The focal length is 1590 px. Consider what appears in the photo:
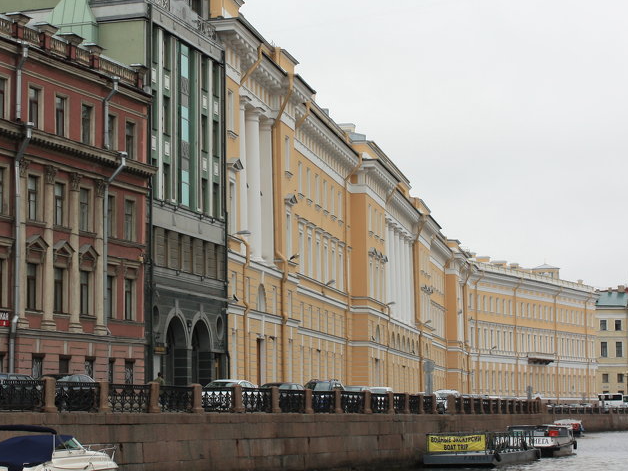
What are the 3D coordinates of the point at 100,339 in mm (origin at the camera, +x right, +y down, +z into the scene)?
(-6353, 3101, 47179)

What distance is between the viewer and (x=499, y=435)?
61127mm

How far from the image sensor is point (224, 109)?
59.1 metres

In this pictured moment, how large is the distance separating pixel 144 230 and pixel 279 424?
35.7ft

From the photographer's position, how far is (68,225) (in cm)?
4603

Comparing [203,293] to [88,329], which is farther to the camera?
[203,293]

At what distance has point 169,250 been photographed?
53150 mm

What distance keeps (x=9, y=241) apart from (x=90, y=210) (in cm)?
506

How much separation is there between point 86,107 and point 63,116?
1.41 metres

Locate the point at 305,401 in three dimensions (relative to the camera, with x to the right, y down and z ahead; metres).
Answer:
(-0.25, 4.71, 45.34)

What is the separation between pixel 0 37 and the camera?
140 feet

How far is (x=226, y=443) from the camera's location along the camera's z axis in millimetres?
38818

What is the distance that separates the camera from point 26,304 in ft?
143

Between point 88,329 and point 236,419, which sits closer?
point 236,419

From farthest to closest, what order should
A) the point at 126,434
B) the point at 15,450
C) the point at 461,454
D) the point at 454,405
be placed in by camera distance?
1. the point at 454,405
2. the point at 461,454
3. the point at 126,434
4. the point at 15,450

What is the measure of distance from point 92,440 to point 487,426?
139 ft

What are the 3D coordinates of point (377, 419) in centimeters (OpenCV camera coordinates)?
(201, 584, 5093)

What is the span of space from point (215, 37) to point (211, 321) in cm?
1081

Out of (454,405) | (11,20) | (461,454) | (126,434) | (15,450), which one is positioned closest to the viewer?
(15,450)

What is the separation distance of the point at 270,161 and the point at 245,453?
26941 millimetres

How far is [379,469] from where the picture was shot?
50.4 meters

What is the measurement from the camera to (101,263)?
1878 inches

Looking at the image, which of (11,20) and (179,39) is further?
(179,39)
